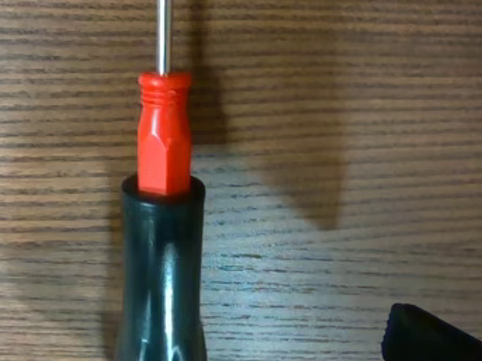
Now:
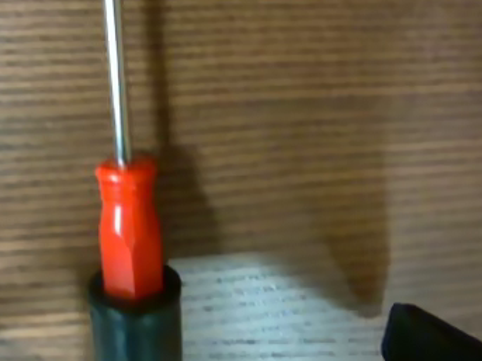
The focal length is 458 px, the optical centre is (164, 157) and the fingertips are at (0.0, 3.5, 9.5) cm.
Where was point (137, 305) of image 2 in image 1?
[168, 201]
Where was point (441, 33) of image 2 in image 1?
out of view
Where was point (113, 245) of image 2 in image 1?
[149, 145]
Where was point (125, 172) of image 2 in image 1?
[166, 77]
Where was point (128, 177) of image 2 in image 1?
[168, 82]
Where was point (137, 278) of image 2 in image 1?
[169, 177]
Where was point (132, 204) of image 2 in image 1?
[170, 107]
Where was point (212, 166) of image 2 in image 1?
[237, 87]
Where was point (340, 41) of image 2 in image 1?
out of view
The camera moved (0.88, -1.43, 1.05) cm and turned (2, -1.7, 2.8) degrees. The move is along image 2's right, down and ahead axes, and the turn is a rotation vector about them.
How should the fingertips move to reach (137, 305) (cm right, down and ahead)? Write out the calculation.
Match in image 1: (168, 201)
Lens distortion: small
Corrected for the turn = (168, 201) rotated by (-2, 1.7, -2.8) degrees = (184, 217)
Disparity in y = 217 - 305 = -88 px
Pixels from centre = 217 - 157 = 60 px
Depth = (focal length × move down - pixels from centre × move ahead) / disparity = (458 × (-1.43) - 60 × 1.05) / (-88) = (-654.94 - 63) / (-88) = -717.94 / (-88) = 8.2 cm
Right of the camera = (x - centre x) × depth / focal length = (137 - 164) × 8.2 / 458 = -0.5 cm
Down from the camera = (y - centre y) × depth / focal length = (305 - 157) × 8.2 / 458 = 2.6 cm
Offset = (right, down, depth) - fingertips = (-0.5, 2.6, 8.2) - (0.0, 3.5, 9.5) = (-0.5, -0.9, -1.3) cm
If I closed now, would that point be between the fingertips? maybe
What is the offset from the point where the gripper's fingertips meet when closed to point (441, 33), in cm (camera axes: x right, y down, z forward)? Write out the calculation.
Match in image 1: out of view, so can't triangulate
Estimated depth ≈ 8.3 cm
Right of the camera = (x - centre x) × depth / focal length = (441 - 164) × 8.3 / 458 = 5.0 cm
Down from the camera = (y - centre y) × depth / focal length = (33 - 157) × 8.3 / 458 = -2.2 cm
Offset = (right, down, depth) - fingertips = (5.0, -2.2, 8.3) - (0.0, 3.5, 9.5) = (5.0, -5.7, -1.2) cm
If I closed now, would that point be between the fingertips? no
